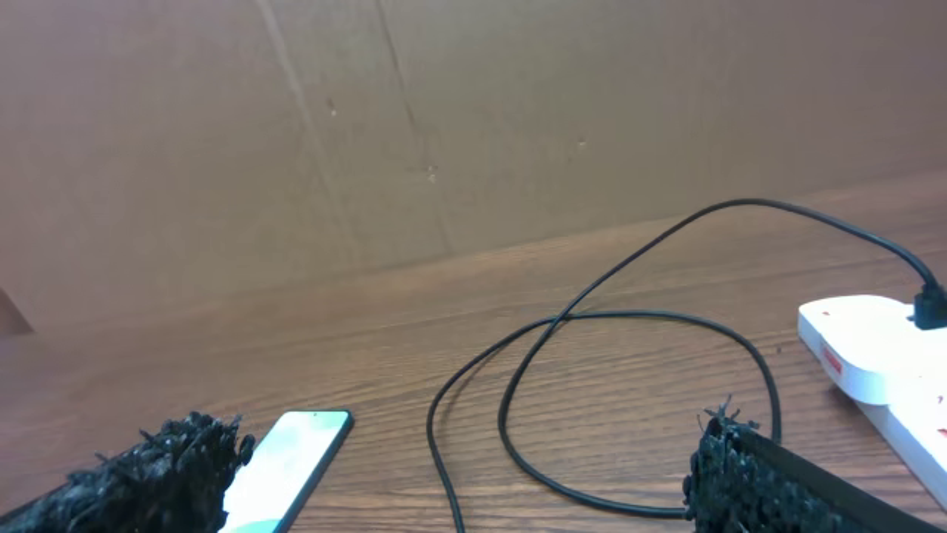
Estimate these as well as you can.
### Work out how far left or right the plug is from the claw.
Estimate: 23.8 cm right.

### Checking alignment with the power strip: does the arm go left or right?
Right, that's it.

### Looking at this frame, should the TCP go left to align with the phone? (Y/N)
Y.

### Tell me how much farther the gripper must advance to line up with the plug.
14.6 cm more.

